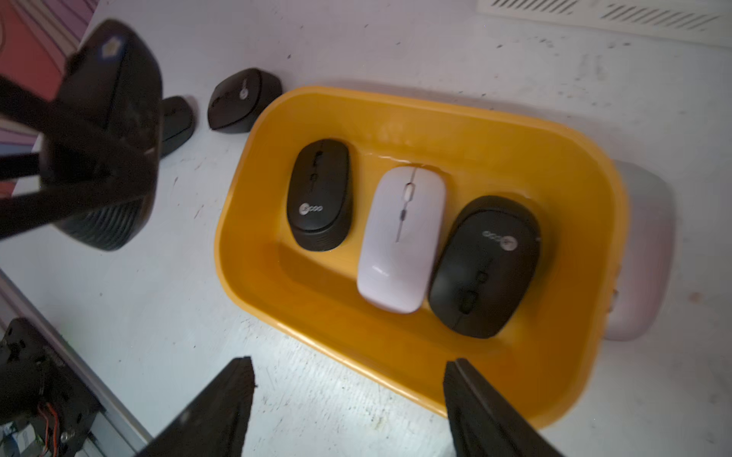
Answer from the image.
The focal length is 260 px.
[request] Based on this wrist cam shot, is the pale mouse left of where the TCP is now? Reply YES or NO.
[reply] NO
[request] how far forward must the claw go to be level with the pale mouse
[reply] around 91 mm
